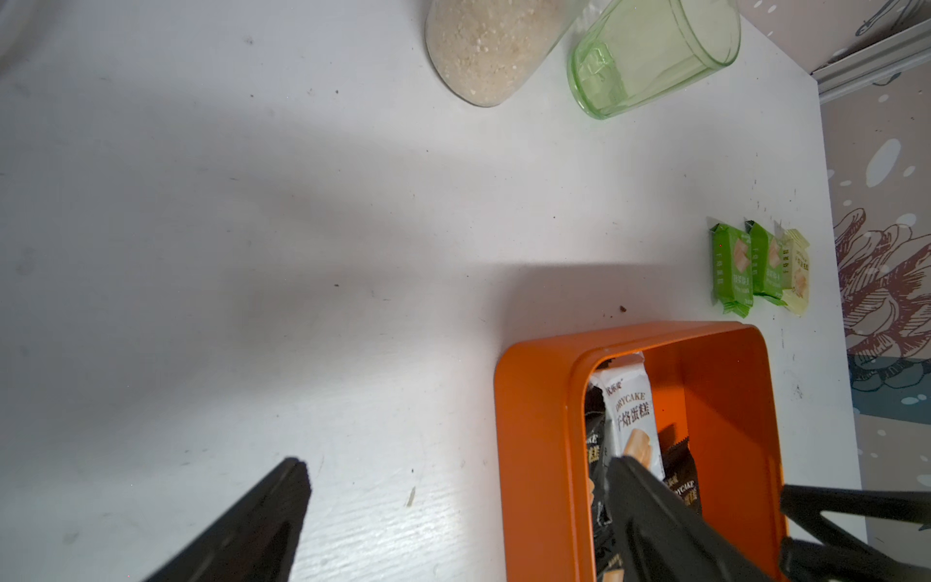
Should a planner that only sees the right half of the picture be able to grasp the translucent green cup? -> yes
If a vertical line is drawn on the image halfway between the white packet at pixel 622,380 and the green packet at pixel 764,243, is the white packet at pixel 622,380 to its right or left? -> left
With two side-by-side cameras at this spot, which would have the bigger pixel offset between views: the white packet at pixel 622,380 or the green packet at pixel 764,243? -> the white packet
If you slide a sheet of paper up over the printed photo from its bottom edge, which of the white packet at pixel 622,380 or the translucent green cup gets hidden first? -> the white packet
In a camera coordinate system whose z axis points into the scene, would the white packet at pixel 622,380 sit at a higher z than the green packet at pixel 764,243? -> no
